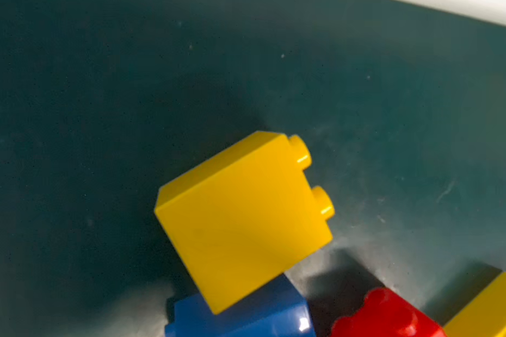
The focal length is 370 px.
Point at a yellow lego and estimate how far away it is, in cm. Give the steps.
Pixel: (243, 215)
Edge pixels: (180, 255), (307, 181)
Apparent size = sqrt((307 - 180)^2 + (255 - 181)^2) = 147 px
Real size: about 3.9 cm
Depth = focal length * real size / apparent size = 370 * 3.9 / 147 = 9.8 cm
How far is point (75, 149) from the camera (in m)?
0.12
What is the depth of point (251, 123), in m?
0.13
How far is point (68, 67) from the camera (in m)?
0.11
